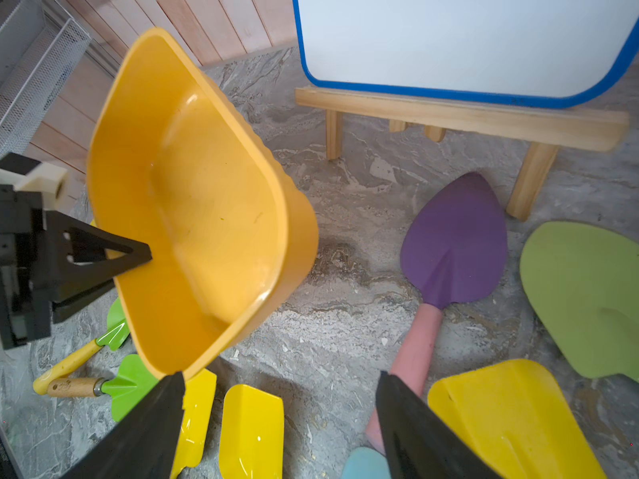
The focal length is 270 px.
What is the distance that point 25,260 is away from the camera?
136 millimetres

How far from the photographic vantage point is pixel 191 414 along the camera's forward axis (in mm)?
272

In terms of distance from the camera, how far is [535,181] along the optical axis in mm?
215

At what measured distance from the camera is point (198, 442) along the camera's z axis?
0.834 ft

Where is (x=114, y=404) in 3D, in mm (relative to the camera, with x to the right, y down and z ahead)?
(-264, 198, 312)

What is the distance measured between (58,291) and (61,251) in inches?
0.95

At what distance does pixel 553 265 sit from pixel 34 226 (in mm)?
359

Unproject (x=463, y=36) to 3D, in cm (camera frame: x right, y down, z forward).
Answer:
(8.8, -11.9, 18.2)

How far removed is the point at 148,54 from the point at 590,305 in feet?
1.163

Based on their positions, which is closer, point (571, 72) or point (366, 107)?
point (571, 72)

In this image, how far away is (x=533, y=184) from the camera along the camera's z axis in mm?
217

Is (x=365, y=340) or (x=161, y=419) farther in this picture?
(x=365, y=340)

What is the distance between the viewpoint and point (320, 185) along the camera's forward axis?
1.066ft

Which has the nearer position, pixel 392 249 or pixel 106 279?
pixel 106 279

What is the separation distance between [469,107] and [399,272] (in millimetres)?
132

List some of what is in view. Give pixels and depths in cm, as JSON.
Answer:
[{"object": "yellow-orange storage box", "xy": [200, 207], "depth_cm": 22.7}, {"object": "pink handle", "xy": [417, 347], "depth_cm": 21.2}, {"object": "yellow shovel", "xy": [503, 410], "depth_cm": 19.5}]

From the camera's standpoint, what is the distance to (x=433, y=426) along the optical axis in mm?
73

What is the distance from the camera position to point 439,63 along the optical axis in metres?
0.198
